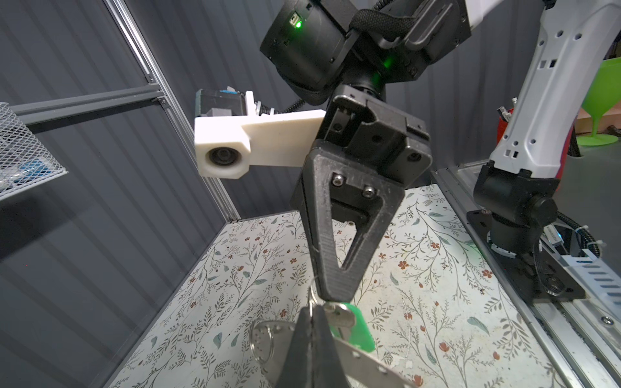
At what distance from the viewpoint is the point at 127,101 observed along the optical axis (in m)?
0.56

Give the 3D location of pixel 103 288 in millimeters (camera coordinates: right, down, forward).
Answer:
(-445, 188, 465)

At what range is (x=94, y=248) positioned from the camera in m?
0.46

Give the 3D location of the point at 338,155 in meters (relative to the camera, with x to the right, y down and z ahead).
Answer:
(0.017, -0.023, 0.138)

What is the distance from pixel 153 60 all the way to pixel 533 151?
879 mm

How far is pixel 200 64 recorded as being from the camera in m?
0.62

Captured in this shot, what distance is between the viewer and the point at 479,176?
353 mm

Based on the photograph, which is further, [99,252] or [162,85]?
[162,85]

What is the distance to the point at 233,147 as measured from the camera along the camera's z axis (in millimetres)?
131

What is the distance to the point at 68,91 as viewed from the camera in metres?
0.46

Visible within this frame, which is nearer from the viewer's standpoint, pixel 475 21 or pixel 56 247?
pixel 475 21

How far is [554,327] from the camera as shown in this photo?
28.0 centimetres

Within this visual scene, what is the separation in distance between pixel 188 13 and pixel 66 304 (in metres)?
0.67

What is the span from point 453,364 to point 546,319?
139 millimetres

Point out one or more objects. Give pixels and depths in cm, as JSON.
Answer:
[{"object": "green key tag", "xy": [359, 330], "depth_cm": 11.0}]

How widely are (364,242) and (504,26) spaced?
2.119ft

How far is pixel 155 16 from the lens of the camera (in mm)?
582
